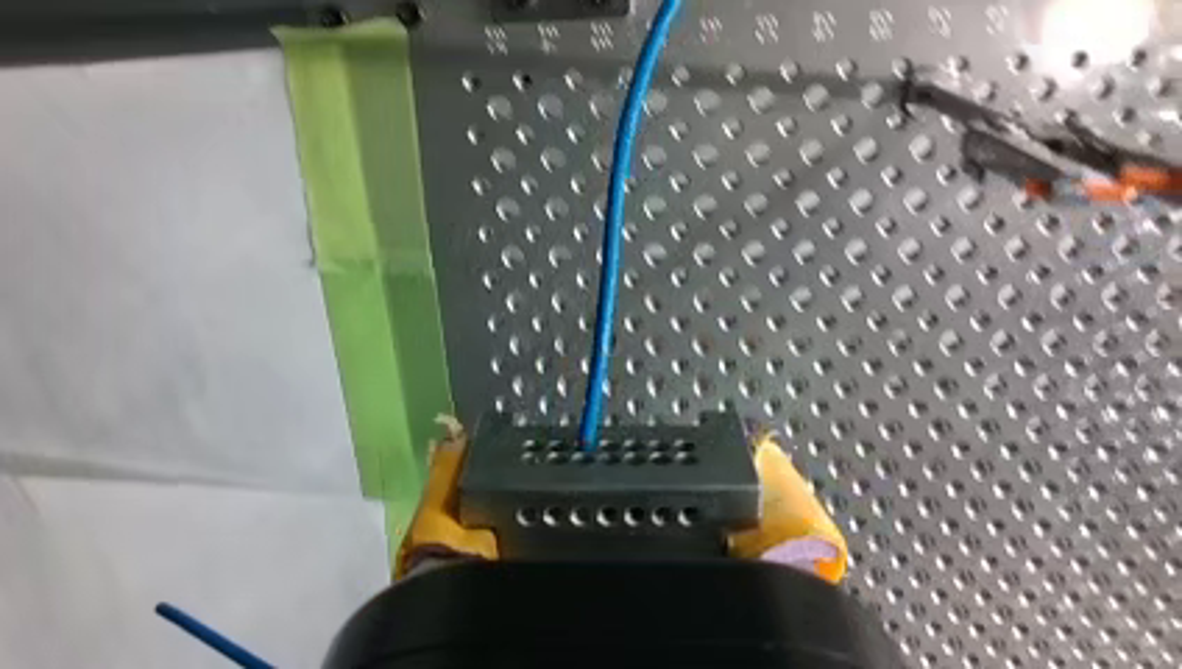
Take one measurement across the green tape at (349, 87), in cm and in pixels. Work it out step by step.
Actual span: about 5.0 cm
Edges: (324, 289), (434, 270)
Apparent span = sqrt((434 - 324)^2 + (289 - 270)^2) = 112 px
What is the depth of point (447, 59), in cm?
32.2
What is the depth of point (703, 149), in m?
0.33
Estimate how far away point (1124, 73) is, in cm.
29.9
